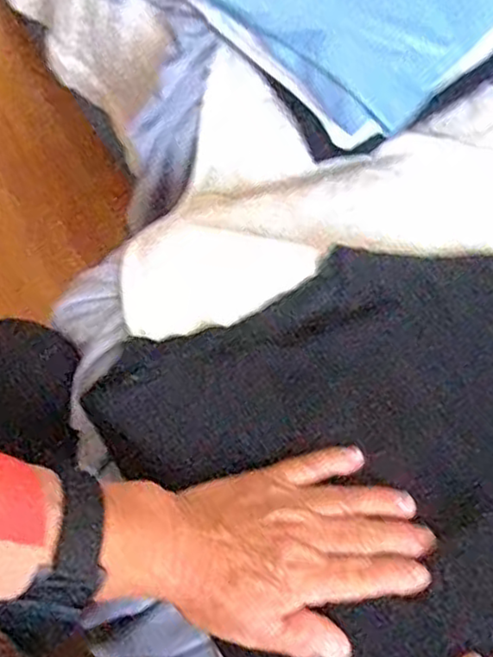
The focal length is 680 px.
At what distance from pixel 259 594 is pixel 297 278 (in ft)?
0.686

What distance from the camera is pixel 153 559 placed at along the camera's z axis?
1.130ft

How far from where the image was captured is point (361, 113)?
1.702ft

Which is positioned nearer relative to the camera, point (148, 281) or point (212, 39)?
point (148, 281)

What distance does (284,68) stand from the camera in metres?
0.538

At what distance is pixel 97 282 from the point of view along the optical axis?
1.586 ft

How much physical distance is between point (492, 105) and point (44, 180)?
0.793 m

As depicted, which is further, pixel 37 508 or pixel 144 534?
pixel 144 534

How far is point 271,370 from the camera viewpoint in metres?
0.458

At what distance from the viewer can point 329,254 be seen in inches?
18.29

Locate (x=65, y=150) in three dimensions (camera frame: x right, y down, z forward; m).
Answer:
(-0.308, -0.301, 1.152)

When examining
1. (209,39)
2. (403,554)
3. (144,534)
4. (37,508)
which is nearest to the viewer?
(37,508)

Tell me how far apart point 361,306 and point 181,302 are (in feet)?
0.398

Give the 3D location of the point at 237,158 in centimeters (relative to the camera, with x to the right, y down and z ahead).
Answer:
(-0.8, -14.5, 58.6)

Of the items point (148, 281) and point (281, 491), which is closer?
point (281, 491)

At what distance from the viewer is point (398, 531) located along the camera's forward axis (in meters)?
0.391

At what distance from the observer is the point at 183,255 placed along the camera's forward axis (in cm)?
48.0

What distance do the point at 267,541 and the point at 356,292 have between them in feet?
0.595

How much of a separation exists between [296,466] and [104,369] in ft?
0.455

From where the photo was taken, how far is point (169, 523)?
358 millimetres

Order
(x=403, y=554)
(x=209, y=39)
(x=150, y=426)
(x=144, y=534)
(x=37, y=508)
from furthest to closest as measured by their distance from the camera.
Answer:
(x=209, y=39), (x=150, y=426), (x=403, y=554), (x=144, y=534), (x=37, y=508)

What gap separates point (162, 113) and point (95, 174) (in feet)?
1.880

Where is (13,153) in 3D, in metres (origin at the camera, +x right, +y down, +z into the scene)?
(-0.396, -0.297, 1.150)
